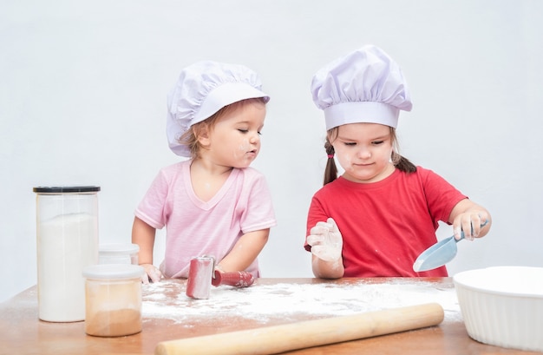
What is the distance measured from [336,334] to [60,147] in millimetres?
1871

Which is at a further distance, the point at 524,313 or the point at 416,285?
the point at 416,285

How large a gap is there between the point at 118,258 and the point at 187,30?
1.51 metres

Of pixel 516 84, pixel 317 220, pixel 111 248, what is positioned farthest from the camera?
pixel 516 84

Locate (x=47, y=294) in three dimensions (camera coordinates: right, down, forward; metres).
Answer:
(-0.32, 0.17, 0.82)

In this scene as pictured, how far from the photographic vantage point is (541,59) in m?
2.22

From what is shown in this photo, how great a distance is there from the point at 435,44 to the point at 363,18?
0.96 feet

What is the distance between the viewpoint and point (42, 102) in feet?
7.56

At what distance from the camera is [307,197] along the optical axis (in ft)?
7.66

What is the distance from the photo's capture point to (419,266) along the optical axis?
1060mm

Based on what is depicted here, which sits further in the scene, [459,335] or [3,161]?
[3,161]

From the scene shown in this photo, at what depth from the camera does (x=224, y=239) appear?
4.58 feet

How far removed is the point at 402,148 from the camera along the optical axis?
2.30 m

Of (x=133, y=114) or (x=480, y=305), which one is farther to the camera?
(x=133, y=114)

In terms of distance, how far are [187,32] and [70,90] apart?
0.52 meters

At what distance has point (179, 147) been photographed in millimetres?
1505

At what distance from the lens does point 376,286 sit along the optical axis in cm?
108

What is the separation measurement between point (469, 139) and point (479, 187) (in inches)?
7.7

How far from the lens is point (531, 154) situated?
88.4 inches

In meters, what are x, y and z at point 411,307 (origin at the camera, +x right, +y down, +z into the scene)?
(0.19, 0.17, 0.78)

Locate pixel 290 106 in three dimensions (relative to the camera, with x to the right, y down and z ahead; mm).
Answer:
(74, -281, 2303)

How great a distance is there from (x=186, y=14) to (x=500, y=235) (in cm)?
151

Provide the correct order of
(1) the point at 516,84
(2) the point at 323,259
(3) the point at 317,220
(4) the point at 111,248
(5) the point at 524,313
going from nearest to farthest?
1. (5) the point at 524,313
2. (4) the point at 111,248
3. (2) the point at 323,259
4. (3) the point at 317,220
5. (1) the point at 516,84
